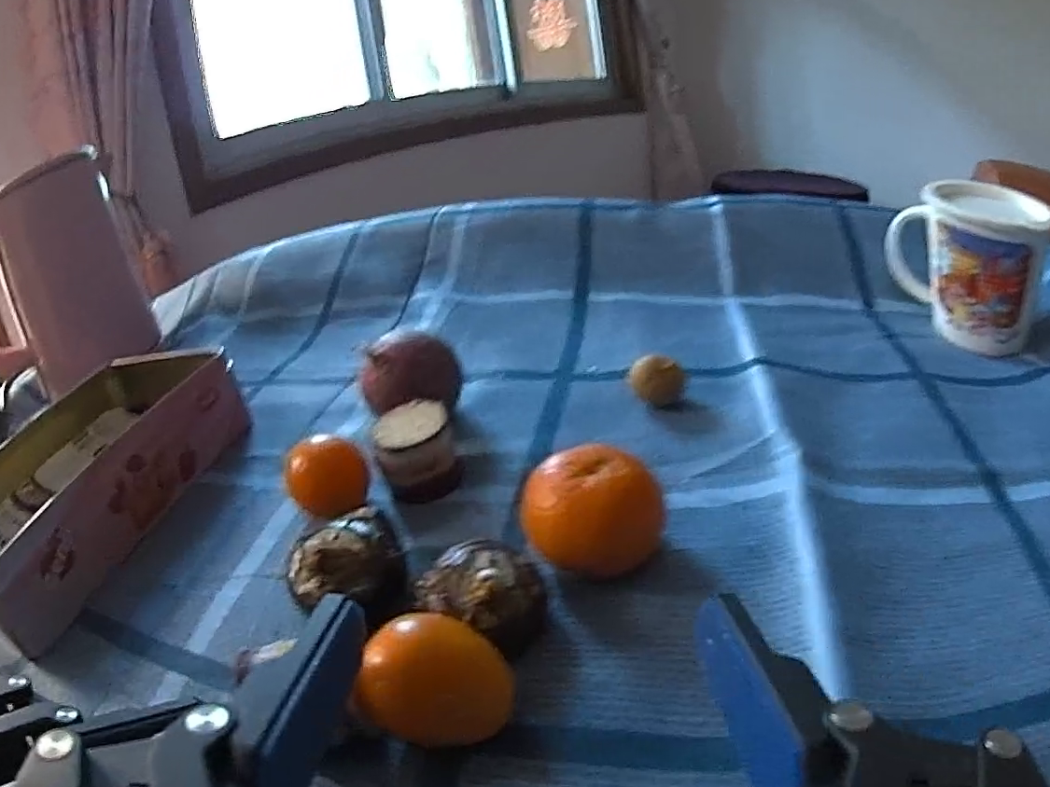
Reading the image line by line, starting at the top like a page of text, which of the smooth orange fruit located at x=593, y=504 or the printed mug located at x=987, y=235 comes later?
=> the smooth orange fruit
If the two objects switched spots, which would shift right in the camera's view, the printed mug located at x=987, y=235 or the smooth orange fruit located at x=593, y=504?
=> the smooth orange fruit
The gripper is over the printed mug located at x=987, y=235 and must go to the pink kettle located at x=59, y=306. Which way across the image should it move, right or left?
=> left
If you extend the line from the smooth orange fruit located at x=593, y=504 through the pink kettle located at x=59, y=306 beyond the pink kettle located at x=59, y=306, does it keep heading right or left horizontally?
=> left
With only the camera's flash as light, would the printed mug located at x=987, y=235 receive more flash light than the pink kettle located at x=59, y=306?
=> yes
